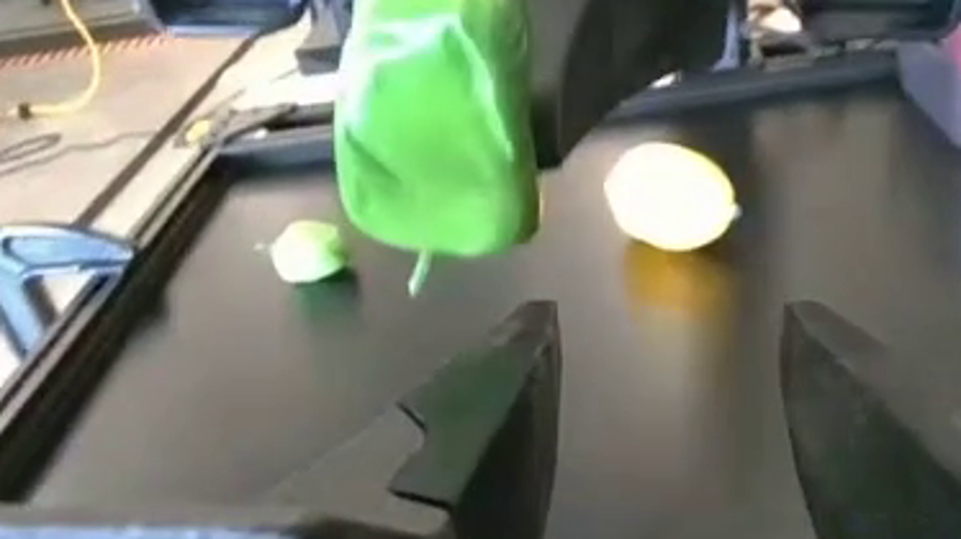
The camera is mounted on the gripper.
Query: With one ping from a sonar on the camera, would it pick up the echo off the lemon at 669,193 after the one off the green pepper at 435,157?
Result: yes
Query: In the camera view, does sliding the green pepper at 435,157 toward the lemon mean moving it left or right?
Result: right
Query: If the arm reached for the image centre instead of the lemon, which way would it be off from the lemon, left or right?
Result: left
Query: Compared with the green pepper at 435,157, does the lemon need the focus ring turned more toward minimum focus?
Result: no
